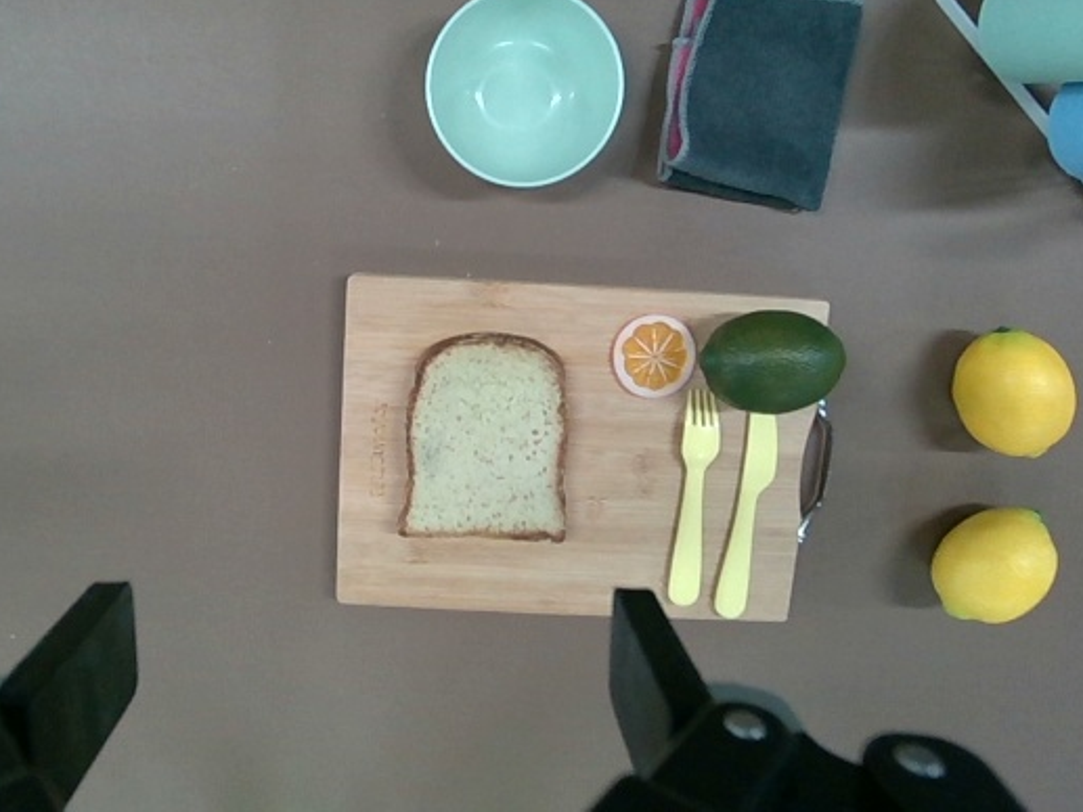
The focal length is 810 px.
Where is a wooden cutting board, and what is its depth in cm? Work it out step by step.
Pixel: (623, 457)
Endpoints: (571, 613), (588, 287)
Size in pixels = √((588 - 571)² + (613 - 287)²) = 326 px
Real size ≈ 23.7 cm
Distance = focal length × real size / size in pixels = 810 × 23.7 / 326 = 58.9 cm
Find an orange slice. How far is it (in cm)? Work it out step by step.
Pixel: (654, 346)
Endpoints: (653, 314), (653, 396)
Size in pixels = 396 - 314 = 82 px
Real size ≈ 5.6 cm
Distance = focal length × real size / size in pixels = 810 × 5.6 / 82 = 55.3 cm
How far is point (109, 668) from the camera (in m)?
0.139
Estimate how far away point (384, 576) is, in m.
0.578
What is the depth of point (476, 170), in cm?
50.1
